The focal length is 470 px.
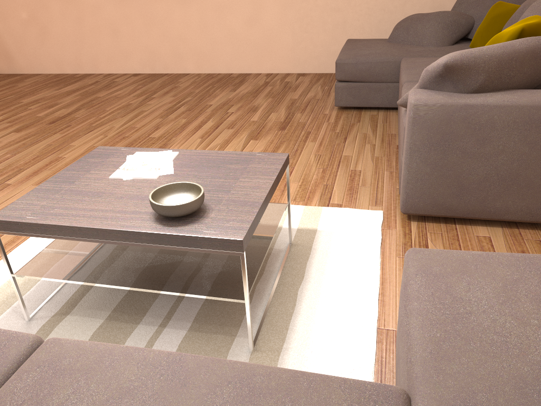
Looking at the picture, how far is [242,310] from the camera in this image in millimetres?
2187

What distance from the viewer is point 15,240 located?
290cm

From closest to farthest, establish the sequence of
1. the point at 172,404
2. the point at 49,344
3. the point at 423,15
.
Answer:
the point at 172,404, the point at 49,344, the point at 423,15

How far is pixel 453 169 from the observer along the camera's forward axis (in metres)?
2.60

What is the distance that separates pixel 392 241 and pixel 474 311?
4.55 feet

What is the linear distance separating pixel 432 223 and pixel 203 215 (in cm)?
156

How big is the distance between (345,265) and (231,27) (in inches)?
201

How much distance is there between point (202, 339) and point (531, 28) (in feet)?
8.44

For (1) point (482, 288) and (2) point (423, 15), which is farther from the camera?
(2) point (423, 15)

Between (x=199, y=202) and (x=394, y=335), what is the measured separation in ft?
3.29

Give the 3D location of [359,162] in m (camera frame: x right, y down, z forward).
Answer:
(0.70, -0.32, 3.71)

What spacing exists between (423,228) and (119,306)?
175 centimetres

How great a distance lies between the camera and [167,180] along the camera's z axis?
2.21 meters

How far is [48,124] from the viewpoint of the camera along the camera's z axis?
200 inches

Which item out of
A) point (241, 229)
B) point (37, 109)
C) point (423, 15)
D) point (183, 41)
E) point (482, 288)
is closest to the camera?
point (482, 288)

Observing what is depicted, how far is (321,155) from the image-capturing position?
3.87 metres

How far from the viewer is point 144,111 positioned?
5.34 m

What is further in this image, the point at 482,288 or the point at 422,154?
the point at 422,154

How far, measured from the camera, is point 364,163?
368cm

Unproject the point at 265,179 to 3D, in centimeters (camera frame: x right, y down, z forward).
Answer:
(-2, -11, 215)

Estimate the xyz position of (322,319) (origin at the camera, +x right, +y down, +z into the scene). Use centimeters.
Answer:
(23, 52, 211)

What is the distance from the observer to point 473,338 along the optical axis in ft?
3.92

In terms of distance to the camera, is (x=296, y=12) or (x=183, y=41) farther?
(x=183, y=41)
